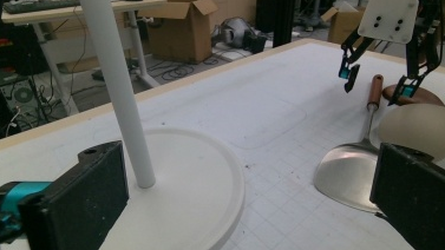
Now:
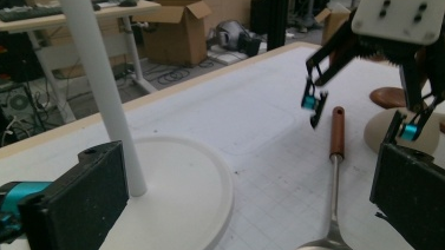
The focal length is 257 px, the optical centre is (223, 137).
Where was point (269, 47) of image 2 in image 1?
[276, 44]
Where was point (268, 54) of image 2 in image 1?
[276, 50]
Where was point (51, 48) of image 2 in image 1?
[56, 42]
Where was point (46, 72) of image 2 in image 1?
[51, 66]
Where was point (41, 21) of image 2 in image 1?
[47, 14]
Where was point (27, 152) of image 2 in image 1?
[33, 142]
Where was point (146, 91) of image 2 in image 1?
[151, 86]
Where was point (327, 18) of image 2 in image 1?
[334, 17]
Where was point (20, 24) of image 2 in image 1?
[26, 16]
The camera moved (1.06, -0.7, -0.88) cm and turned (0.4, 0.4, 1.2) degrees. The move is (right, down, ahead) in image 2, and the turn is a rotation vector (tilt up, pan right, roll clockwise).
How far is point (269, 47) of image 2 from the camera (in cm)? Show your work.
Match in image 1: (276, 44)
Lens distortion: small
Without the rotation = (276, 44) rotated by (-0.4, -0.4, -1.2) degrees = (272, 45)
Parallax in x = 272 - 269 = 3 px, too small to triangulate
Depth: about 156.0 cm
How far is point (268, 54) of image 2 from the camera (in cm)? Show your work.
Match in image 1: (276, 50)
Lens distortion: small
Without the rotation = (276, 50) rotated by (-0.4, -0.4, -1.2) degrees = (272, 51)
Parallax in x = 272 - 268 = 4 px, too small to triangulate
Depth: about 67.8 cm
